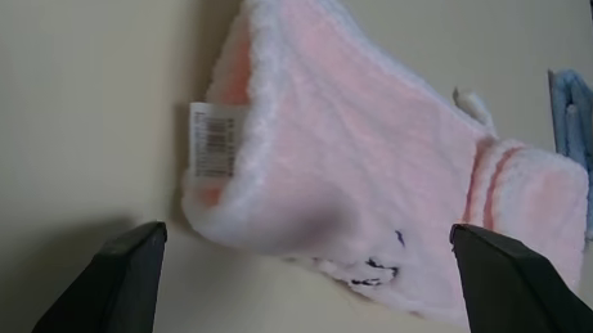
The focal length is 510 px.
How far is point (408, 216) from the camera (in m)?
0.21
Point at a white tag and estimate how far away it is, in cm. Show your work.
Position in the image: (215, 125)
Edge pixels: (210, 186), (218, 105)
Size in the image = √((218 - 210)² + (186 - 105)²) = 81 px
True size ≈ 2.3 cm
Distance from the camera = focal length · true size / size in the image = 510 · 2.3 / 81 = 14.5 cm
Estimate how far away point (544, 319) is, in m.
0.08
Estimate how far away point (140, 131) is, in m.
0.14
